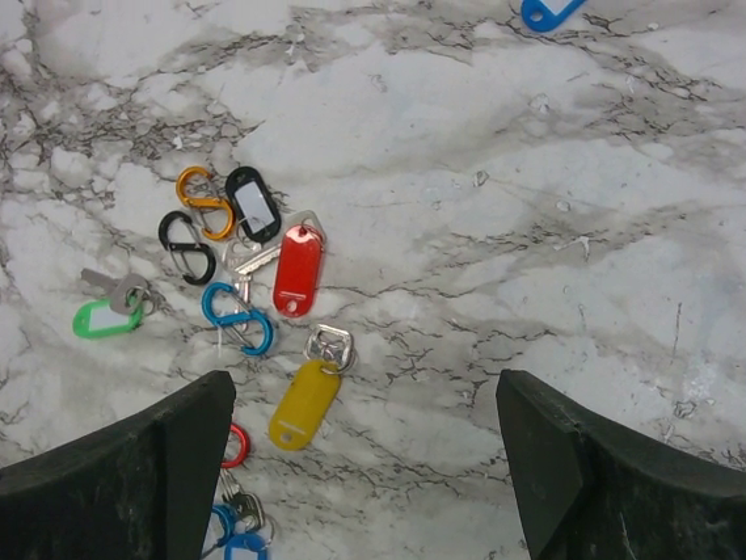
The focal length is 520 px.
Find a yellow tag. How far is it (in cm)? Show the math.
Position in the image: (302, 409)
Edges: (285, 395), (323, 415)
Size in the image = sqrt((323 - 285)^2 + (415 - 395)^2) = 43 px
Physical size ≈ 2.1 cm
Depth = focal length * physical size / size in the image = 520 * 2.1 / 43 = 25.4 cm
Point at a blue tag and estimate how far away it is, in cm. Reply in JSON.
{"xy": [247, 558], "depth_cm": 25.7}
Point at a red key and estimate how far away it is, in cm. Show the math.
Position in the image: (302, 245)
Edges: (290, 317), (306, 226)
Size in the image = sqrt((306 - 290)^2 + (317 - 226)^2) = 92 px
Physical size ≈ 4.8 cm
Depth = focal length * physical size / size in the image = 520 * 4.8 / 92 = 27.1 cm
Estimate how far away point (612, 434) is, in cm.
9.4
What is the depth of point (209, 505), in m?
0.127
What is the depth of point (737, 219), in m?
0.217
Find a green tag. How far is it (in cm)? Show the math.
Position in the image: (95, 320)
Edges: (107, 299), (107, 335)
Size in the image = 335 - 299 = 36 px
Physical size ≈ 2.2 cm
Depth = focal length * physical size / size in the image = 520 * 2.2 / 36 = 31.8 cm
